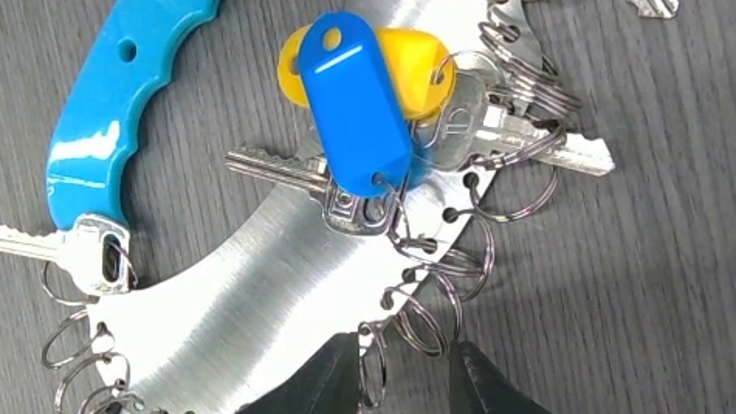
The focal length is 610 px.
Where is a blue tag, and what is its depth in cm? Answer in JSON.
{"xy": [363, 127], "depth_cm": 14.6}
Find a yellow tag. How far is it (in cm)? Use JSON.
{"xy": [414, 53], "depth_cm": 14.5}
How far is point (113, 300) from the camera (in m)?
0.184
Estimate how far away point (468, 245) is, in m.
0.154
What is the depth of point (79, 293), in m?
0.197
